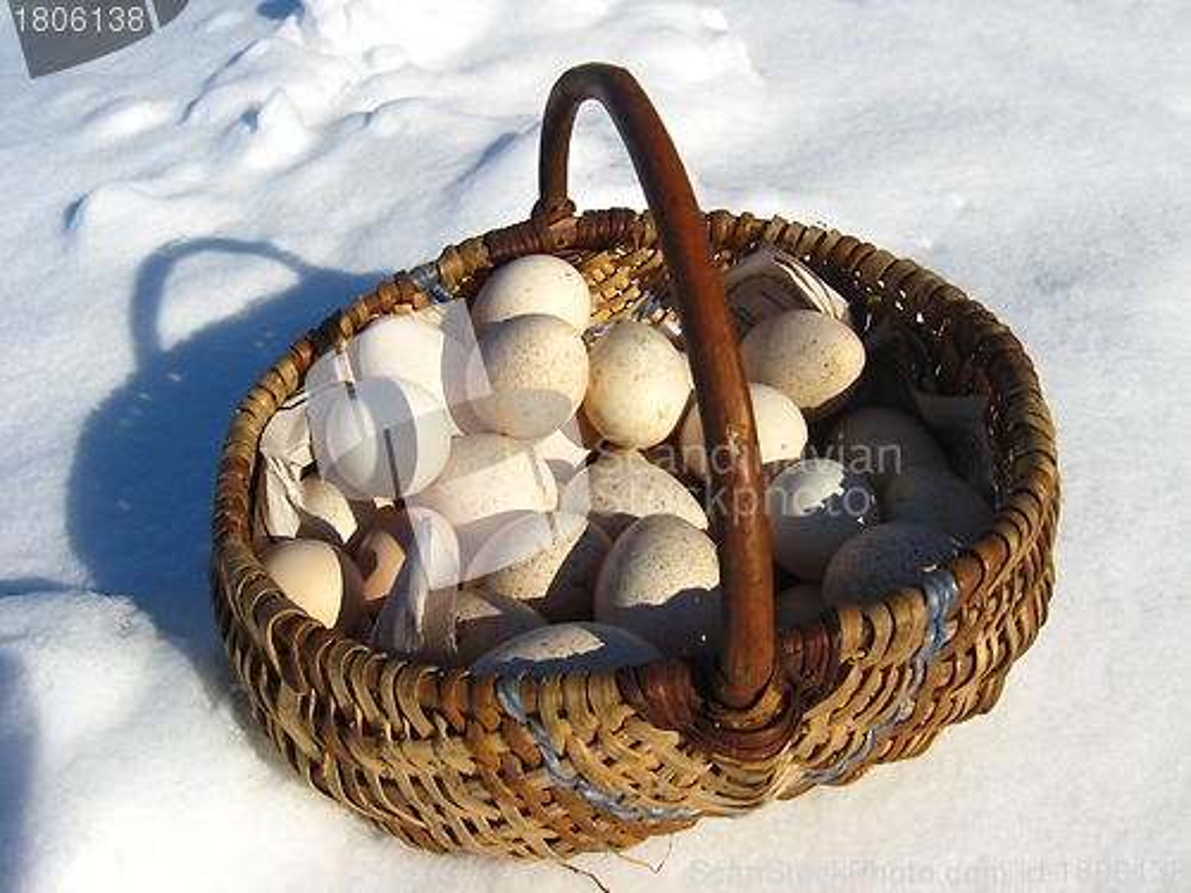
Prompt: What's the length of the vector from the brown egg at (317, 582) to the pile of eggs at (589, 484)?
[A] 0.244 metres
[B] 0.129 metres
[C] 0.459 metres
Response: [B]

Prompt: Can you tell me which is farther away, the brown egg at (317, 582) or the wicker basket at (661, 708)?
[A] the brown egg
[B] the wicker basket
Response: [A]

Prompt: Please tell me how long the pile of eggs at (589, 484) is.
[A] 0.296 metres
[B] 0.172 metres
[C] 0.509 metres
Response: [A]

